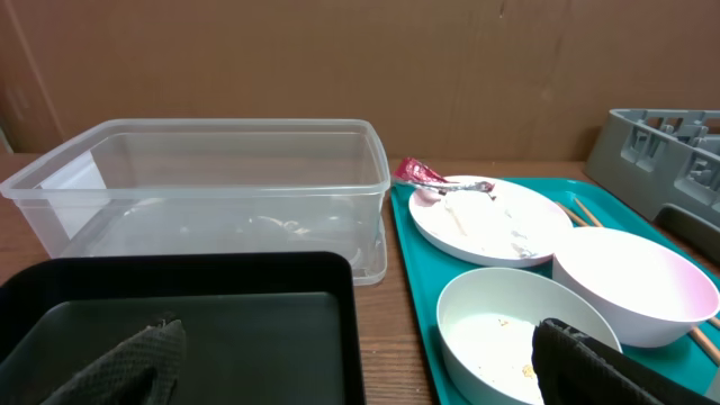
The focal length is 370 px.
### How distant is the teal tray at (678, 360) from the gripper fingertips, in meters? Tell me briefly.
About 0.327 m from the teal tray at (678, 360).

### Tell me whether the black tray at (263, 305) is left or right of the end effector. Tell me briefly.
Looks like left.

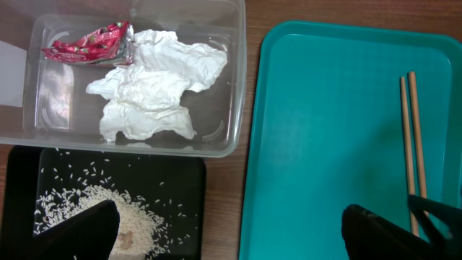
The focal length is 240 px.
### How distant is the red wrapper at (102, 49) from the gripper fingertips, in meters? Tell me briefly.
About 0.318 m from the red wrapper at (102, 49).

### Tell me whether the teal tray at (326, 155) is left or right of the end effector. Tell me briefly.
Looks like right.

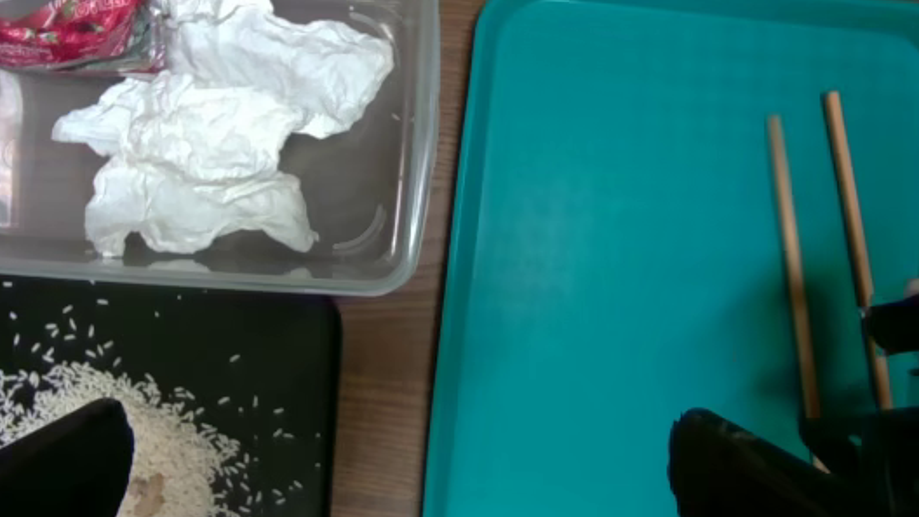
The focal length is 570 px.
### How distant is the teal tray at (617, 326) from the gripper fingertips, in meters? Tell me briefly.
About 0.286 m from the teal tray at (617, 326).

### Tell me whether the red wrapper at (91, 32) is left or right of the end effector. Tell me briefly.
Looks like left.

